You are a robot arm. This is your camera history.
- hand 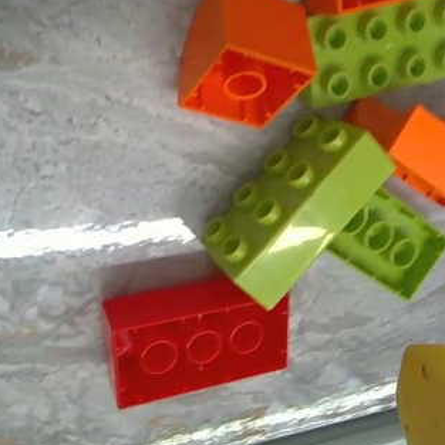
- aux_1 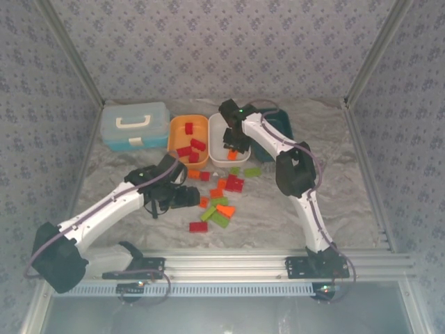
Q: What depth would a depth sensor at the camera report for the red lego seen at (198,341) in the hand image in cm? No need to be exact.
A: ~19cm
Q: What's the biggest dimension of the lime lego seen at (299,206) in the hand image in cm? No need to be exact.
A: ~6cm
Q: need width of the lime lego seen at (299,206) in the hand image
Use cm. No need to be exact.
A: ~3cm
